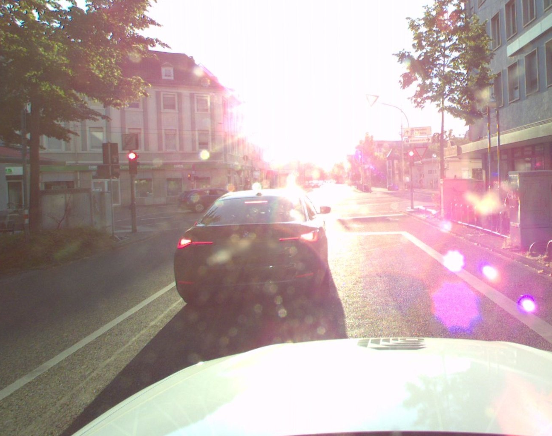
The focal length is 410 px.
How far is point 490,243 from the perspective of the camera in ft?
28.2

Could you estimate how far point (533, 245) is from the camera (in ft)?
25.5

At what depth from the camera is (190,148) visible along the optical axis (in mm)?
43007

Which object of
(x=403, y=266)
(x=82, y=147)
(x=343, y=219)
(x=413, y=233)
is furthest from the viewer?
(x=82, y=147)

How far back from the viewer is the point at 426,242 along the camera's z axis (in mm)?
9717

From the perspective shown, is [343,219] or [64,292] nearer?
[64,292]

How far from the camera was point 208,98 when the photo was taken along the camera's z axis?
43158mm

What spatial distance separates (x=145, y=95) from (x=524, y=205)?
959 cm

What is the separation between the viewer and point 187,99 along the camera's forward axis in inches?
1678

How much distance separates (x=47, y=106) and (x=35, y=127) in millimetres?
1196

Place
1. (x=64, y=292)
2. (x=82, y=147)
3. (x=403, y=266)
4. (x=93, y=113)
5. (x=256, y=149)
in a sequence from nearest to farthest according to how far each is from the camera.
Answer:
(x=403, y=266)
(x=64, y=292)
(x=93, y=113)
(x=82, y=147)
(x=256, y=149)

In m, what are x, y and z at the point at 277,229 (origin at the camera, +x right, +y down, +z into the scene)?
(0.08, 0.13, 4.99)

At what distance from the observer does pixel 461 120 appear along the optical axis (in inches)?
651

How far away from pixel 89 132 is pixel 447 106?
1355 inches

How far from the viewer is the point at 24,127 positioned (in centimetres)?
1298

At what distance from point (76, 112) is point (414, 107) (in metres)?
10.9

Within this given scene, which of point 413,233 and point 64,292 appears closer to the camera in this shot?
point 64,292

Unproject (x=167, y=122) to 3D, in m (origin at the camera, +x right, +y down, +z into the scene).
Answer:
(-9.50, -8.94, 42.33)

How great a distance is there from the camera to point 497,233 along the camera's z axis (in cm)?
948

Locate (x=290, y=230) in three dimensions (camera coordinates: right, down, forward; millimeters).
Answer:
(224, 144, 4987)

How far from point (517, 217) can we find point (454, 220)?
530 centimetres

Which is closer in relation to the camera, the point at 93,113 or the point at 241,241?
the point at 241,241

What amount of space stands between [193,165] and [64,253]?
1199 inches
